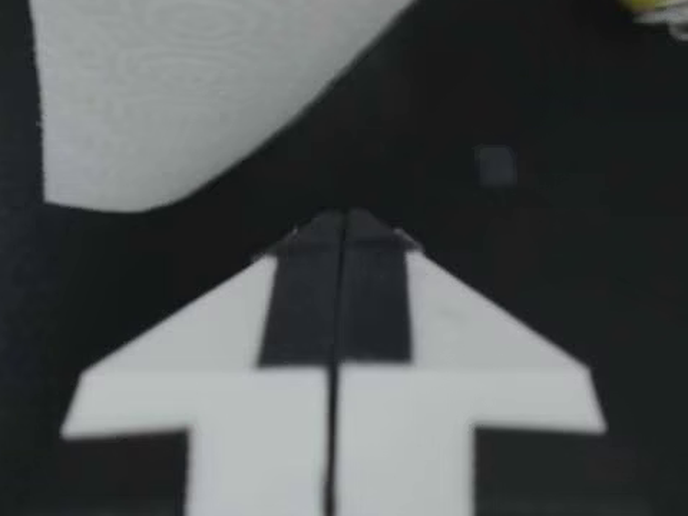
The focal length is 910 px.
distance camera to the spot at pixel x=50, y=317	38 centimeters
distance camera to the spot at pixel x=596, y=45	47 centimeters
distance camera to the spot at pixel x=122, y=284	39 centimeters
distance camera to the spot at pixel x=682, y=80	48 centimeters
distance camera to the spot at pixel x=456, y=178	44 centimeters
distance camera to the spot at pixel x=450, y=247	44 centimeters
